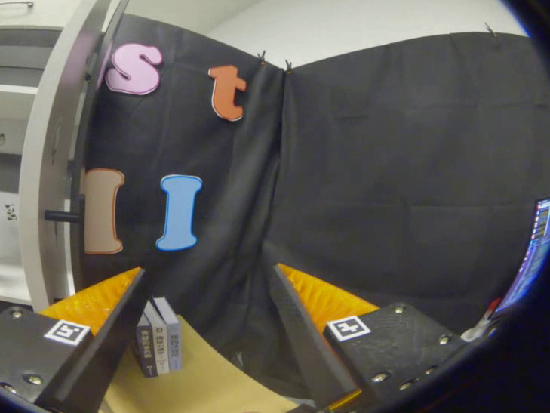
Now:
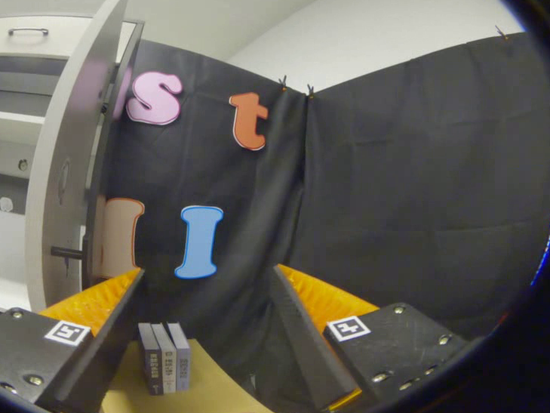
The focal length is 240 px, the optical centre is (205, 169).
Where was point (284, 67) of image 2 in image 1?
[263, 43]
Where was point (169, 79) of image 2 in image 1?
[149, 51]
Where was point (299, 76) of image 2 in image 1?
[278, 52]
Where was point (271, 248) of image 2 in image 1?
[249, 219]
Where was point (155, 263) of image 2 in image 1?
[136, 234]
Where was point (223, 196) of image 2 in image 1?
[202, 166]
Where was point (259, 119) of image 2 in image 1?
[238, 91]
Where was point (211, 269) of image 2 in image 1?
[191, 240]
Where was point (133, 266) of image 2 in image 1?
[114, 238]
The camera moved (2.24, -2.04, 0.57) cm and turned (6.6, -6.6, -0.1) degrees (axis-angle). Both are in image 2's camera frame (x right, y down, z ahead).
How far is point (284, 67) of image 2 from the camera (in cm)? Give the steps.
In image 1: (263, 43)
Lens distortion: too large to triangulate
Estimated depth ≈ 121.6 cm
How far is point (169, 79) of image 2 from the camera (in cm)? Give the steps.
In image 1: (149, 51)
Lens distortion: too large to triangulate
Estimated depth ≈ 84.8 cm
